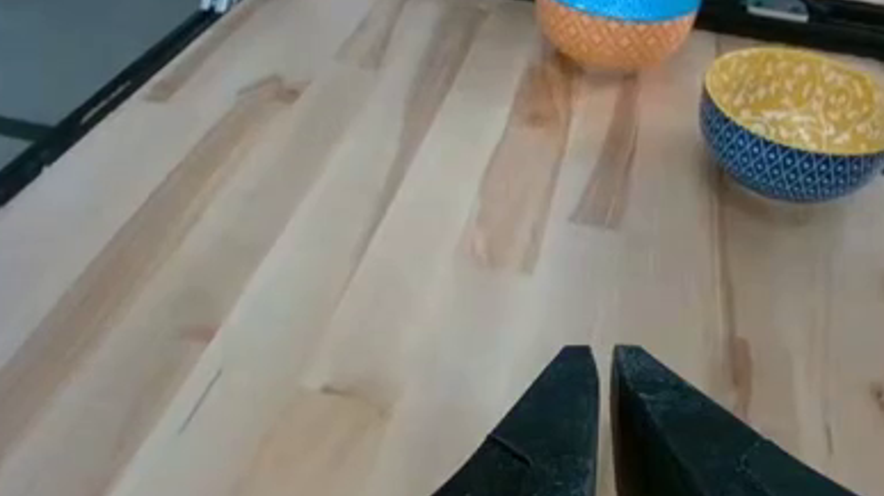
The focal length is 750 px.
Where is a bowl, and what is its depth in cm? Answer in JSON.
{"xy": [633, 33], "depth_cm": 49.5}
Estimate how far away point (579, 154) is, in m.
0.468
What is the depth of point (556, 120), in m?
0.495
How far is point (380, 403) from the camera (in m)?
0.314
